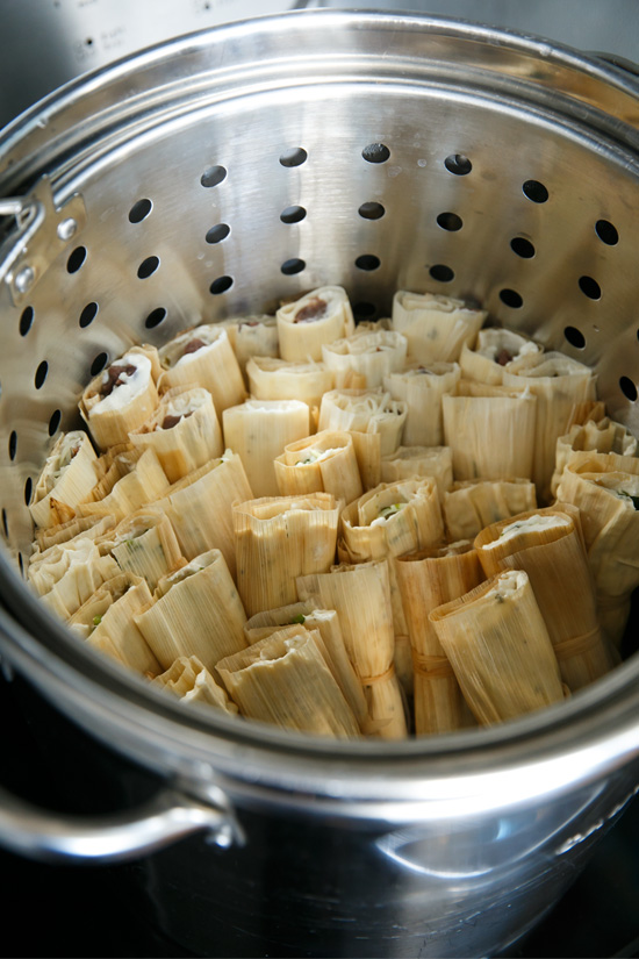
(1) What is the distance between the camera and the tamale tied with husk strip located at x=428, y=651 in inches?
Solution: The tamale tied with husk strip located at x=428, y=651 sits about 24.4 in away.
